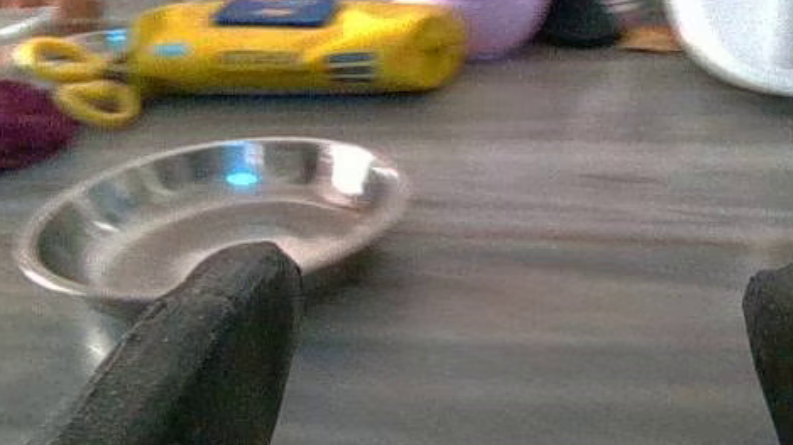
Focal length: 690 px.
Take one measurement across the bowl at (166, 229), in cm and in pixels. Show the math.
Actual span ≈ 15.3 cm
Edges: (18, 264), (400, 175)
Span in pixels = √((400 - 18)² + (264 - 175)²) = 392 px
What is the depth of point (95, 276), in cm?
28.2
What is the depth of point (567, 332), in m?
0.253
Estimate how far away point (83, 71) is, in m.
0.482
